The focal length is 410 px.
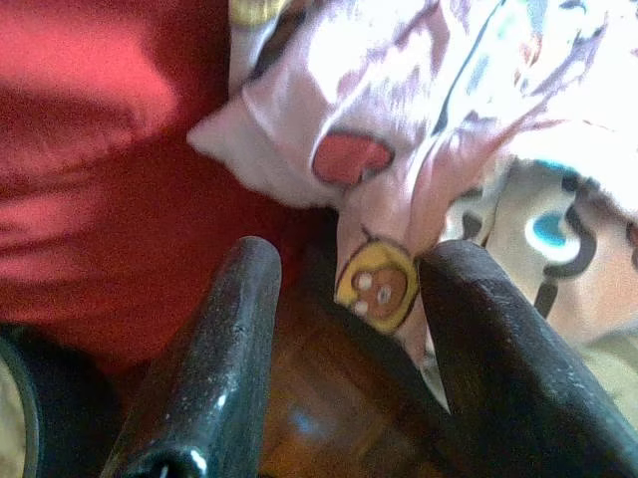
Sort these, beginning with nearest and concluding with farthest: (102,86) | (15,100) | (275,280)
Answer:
(275,280) < (15,100) < (102,86)

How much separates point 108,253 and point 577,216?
37.1 centimetres

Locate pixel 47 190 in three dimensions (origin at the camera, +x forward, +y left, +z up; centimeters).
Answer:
(25.5, 17.4, 3.0)

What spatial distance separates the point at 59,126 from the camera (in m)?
0.204

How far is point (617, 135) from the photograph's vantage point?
0.245m

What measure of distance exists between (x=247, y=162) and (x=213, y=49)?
0.075 meters

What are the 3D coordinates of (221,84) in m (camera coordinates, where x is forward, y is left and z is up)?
(0.265, 0.065, 0.102)

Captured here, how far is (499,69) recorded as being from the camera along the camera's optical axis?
0.271m

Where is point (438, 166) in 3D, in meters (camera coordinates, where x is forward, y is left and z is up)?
(0.262, -0.077, 0.047)

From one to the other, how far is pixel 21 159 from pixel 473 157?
0.257 metres

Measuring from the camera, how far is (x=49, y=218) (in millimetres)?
281

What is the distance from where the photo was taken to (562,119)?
0.253m

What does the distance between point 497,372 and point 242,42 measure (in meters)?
0.222

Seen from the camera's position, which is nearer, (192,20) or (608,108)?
(192,20)

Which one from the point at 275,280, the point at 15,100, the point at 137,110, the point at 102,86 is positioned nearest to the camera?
the point at 275,280

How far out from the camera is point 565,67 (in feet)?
0.938

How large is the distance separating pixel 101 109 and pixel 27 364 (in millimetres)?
272

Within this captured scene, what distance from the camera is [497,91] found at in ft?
0.897

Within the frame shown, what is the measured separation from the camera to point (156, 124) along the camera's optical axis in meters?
0.256

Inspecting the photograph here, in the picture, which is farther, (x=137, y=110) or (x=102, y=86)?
(x=137, y=110)

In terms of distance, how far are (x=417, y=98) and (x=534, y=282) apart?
13.6 centimetres

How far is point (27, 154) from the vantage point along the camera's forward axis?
209mm

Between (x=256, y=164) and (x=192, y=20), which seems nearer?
(x=192, y=20)
